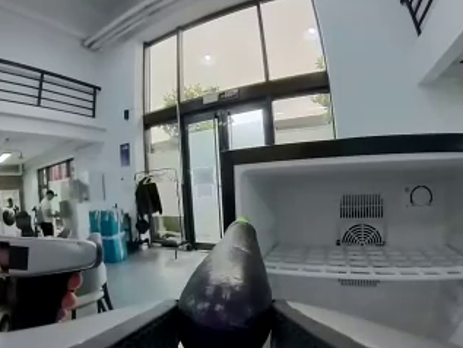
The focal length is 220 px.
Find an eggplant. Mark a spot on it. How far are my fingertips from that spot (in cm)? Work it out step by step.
Where the fingertips would meet: at (211, 294), depth: about 10.7 cm
Eggplant: at (227, 299), depth: about 8.3 cm
Ahead = object depth - fingertip depth = 8.3 - 10.7 = -2.4 cm
Right of the fingertips: about 0.8 cm
Down from the fingertips: about -1.0 cm
Total distance = sqrt(ahead^2 + right^2 + down^2) = sqrt((-2.4)^2 + 0.8^2 + (-1.0)^2) = 2.7 cm
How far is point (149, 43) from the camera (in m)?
4.130
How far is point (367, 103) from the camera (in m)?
2.395
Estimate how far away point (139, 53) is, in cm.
399.9
